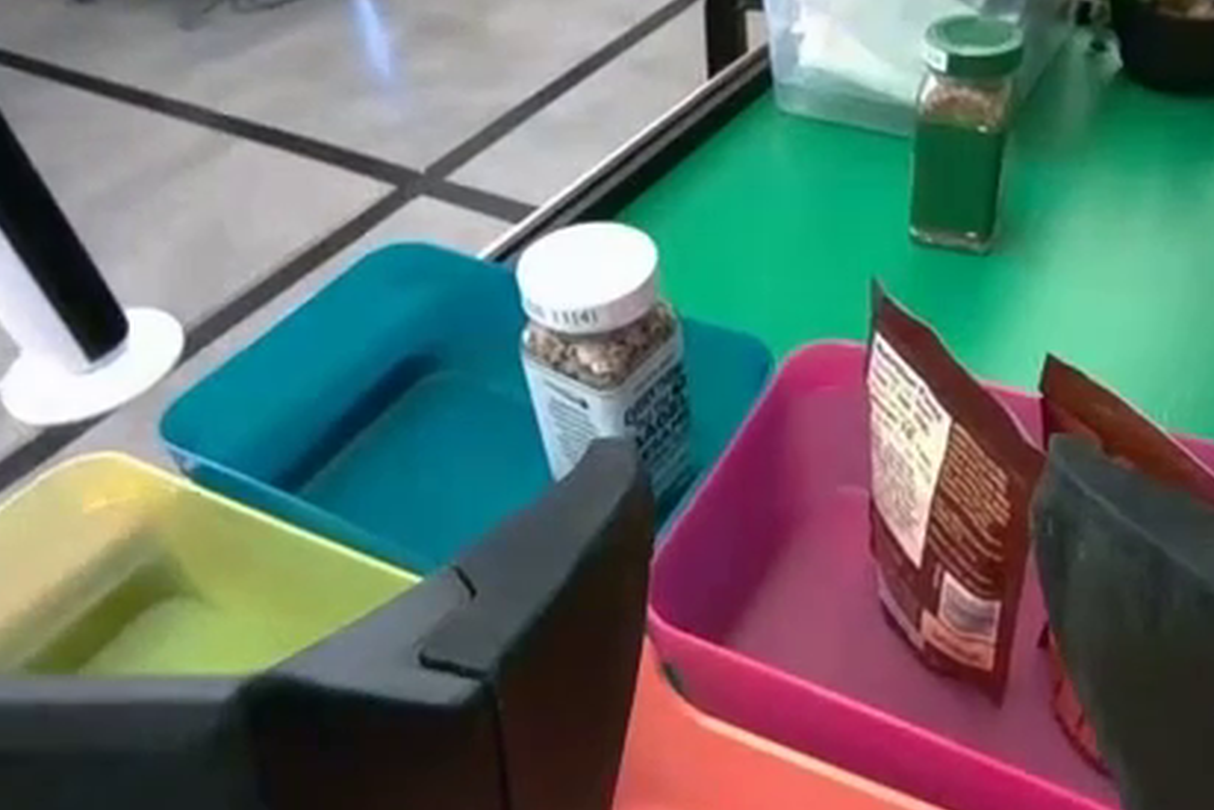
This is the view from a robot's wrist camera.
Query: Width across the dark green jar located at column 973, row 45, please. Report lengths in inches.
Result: Side to side, the width of the dark green jar located at column 973, row 45 is about 1.6 inches.
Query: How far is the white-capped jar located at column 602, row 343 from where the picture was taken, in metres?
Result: The estimated depth of the white-capped jar located at column 602, row 343 from the camera is 0.303 metres.
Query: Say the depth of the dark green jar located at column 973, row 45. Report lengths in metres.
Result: Looking through the camera, the dark green jar located at column 973, row 45 is about 0.424 metres away.
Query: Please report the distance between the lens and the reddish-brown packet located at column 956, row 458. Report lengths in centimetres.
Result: From the lens, the reddish-brown packet located at column 956, row 458 is about 24.8 centimetres away.
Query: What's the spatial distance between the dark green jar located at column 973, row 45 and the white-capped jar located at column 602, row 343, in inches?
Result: The 3D distance between the dark green jar located at column 973, row 45 and the white-capped jar located at column 602, row 343 comes to 9.0 inches.
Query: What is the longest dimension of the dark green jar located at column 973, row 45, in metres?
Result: Judging from the image, the dark green jar located at column 973, row 45 is about 0.111 metres long.
